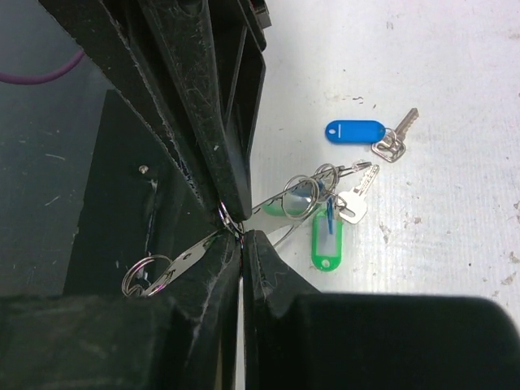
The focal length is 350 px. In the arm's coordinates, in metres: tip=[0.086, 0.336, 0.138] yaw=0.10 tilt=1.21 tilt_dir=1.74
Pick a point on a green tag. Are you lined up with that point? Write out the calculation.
Green tag: pixel (325, 241)
Where the gripper would land if lowered straight down: (275, 274)
Offset right in the picture ≈ 0.040 m
Offset up in the picture ≈ 0.024 m
Picture right, in the arm's axes = (cos(yaw), sin(yaw)) = (cos(0.10), sin(0.10)) = (0.995, 0.100)
Picture up, in the arm's axes = (-sin(yaw), cos(yaw)) = (-0.100, 0.995)
Move = offset right · picture right + offset up · picture up = 0.040 · (0.995, 0.100) + 0.024 · (-0.100, 0.995) = (0.037, 0.028) m
Target = tip + move = (0.086, 0.336) + (0.037, 0.028) = (0.123, 0.364) m
Distance to move = √(0.037² + 0.028²) = 0.046 m
Lined up (within 0.02 m)? 0.046 ≥ 0.02, so no
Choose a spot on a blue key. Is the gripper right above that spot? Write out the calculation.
Blue key: pixel (344, 132)
Where the gripper would land if lowered straight down: (275, 274)
Offset right in the picture ≈ 0.062 m
Offset up in the picture ≈ 0.116 m
Picture right, in the arm's axes = (cos(yaw), sin(yaw)) = (cos(0.10), sin(0.10)) = (0.995, 0.100)
Picture up, in the arm's axes = (-sin(yaw), cos(yaw)) = (-0.100, 0.995)
Move = offset right · picture right + offset up · picture up = 0.062 · (0.995, 0.100) + 0.116 · (-0.100, 0.995) = (0.050, 0.122) m
Target = tip + move = (0.086, 0.336) + (0.050, 0.122) = (0.136, 0.458) m
Distance to move = √(0.050² + 0.122²) = 0.132 m
Lined up (within 0.02 m)? 0.132 ≥ 0.02, so no
